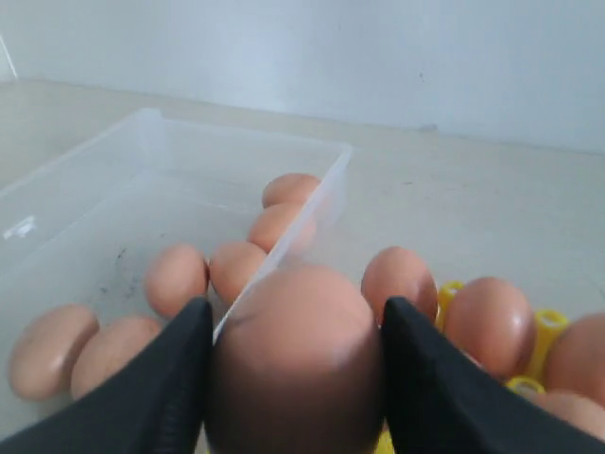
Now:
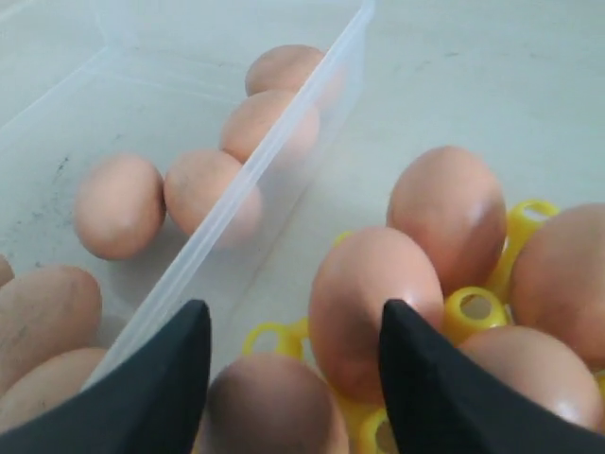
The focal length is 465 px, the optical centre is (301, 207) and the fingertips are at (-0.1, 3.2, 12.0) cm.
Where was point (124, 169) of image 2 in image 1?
[182, 253]
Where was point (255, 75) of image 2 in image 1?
[271, 192]
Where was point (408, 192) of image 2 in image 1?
[372, 275]
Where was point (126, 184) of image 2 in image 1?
[185, 263]
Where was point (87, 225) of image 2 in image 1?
[156, 293]
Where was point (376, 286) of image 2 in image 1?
[361, 323]
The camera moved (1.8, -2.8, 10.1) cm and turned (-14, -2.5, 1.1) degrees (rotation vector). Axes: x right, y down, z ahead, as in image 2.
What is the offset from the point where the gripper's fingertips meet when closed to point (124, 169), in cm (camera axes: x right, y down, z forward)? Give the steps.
Match in image 1: (182, 253)
Lens distortion: small
Without the rotation = (182, 253) rotated by (14, 2.5, -1.1) degrees = (203, 141)
Disparity in x = 203 − 124 = 79 px
Pixels from centre = 203 − 301 = -98 px
Depth = (focal length × move right − pixels from centre × move ahead) ÷ disparity = (465 × 1.8 − (-98) × 10.1) ÷ 79 = (837 − (-989.8)) ÷ 79 = 1826.8 ÷ 79 = 23.1 cm
Right of the camera = (x − centre x) × depth ÷ focal length = (124 − 301) × 23.1 ÷ 465 = -8.8 cm
Down from the camera = (y − centre y) × depth ÷ focal length = (169 − 207) × 23.1 ÷ 465 = -1.9 cm
From the fingertips = (right, down, depth) − fingertips = (-8.8, -1.9, 23.1) − (-0.1, 3.2, 12.0) = (-8.7, -5.1, 11.1) cm
Between the fingers? no
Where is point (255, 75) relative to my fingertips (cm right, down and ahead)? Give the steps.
Match in image 1: (271, 192)
Lens distortion: small
Without the rotation = (271, 192) rotated by (14, 2.5, -1.1) degrees = (289, 76)
Disparity in x = 289 − 255 = 34 px
Pixels from centre = 289 − 301 = -12 px
Depth = (focal length × move right − pixels from centre × move ahead) ÷ disparity = (465 × 1.8 − (-12) × 10.1) ÷ 34 = (837 − (-121.2)) ÷ 34 = 958.2 ÷ 34 = 28.2 cm
Right of the camera = (x − centre x) × depth ÷ focal length = (255 − 301) × 28.2 ÷ 465 = -2.8 cm
Down from the camera = (y − centre y) × depth ÷ focal length = (75 − 207) × 28.2 ÷ 465 = -8.0 cm
From the fingertips = (right, down, depth) − fingertips = (-2.8, -8.0, 28.2) − (-0.1, 3.2, 12.0) = (-2.7, -11.2, 16.2) cm
Between the fingers? no
